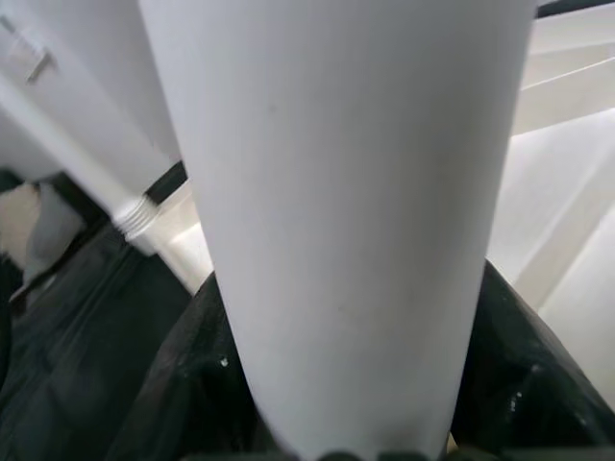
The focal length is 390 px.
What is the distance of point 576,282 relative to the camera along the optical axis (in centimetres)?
19.1

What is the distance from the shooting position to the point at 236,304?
0.06 m

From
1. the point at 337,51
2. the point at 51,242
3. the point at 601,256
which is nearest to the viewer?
the point at 337,51

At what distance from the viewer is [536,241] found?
223 millimetres

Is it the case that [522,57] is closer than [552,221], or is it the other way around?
[522,57]

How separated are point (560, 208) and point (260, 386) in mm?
239

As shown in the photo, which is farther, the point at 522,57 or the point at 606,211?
the point at 606,211

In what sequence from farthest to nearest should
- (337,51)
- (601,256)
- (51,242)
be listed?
(51,242)
(601,256)
(337,51)

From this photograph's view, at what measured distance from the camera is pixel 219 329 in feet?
0.20

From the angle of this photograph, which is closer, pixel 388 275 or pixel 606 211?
pixel 388 275

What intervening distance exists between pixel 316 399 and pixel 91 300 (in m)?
0.47

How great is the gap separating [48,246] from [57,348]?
573mm

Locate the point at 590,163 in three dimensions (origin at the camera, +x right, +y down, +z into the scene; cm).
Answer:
(18.3, -4.0, 25.1)

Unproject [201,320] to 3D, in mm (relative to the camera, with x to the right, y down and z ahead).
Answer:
(-18, 16, 65)

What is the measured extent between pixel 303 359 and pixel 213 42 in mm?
44

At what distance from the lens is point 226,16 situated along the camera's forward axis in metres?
0.04

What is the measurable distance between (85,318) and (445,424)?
0.45m

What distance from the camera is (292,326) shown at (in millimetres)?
55

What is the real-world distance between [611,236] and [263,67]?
22.8 centimetres

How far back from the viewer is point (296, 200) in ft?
0.18

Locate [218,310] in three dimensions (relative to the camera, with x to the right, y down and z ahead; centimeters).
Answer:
(-1.6, 1.5, 6.6)

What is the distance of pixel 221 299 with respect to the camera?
0.223 feet

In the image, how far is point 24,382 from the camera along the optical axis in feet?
1.19
